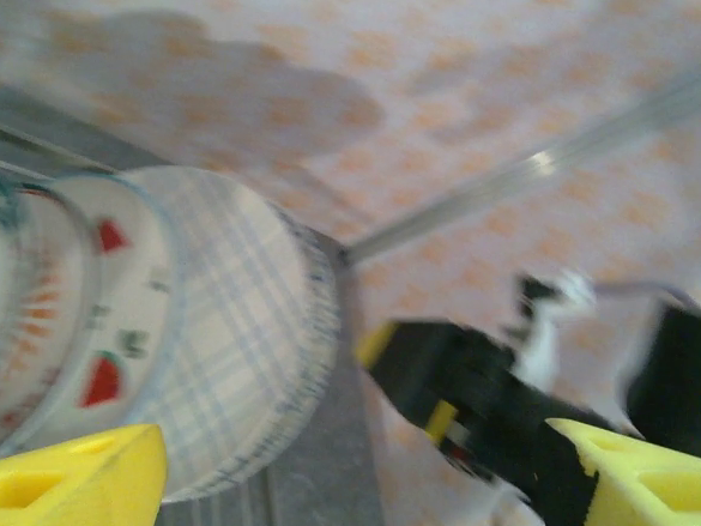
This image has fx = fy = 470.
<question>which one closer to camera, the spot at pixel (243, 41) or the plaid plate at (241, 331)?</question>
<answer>The plaid plate at (241, 331)</answer>
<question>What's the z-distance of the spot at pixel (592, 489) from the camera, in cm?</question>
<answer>7.2 centimeters</answer>
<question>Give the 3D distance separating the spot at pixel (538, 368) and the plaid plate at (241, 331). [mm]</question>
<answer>195 millimeters</answer>
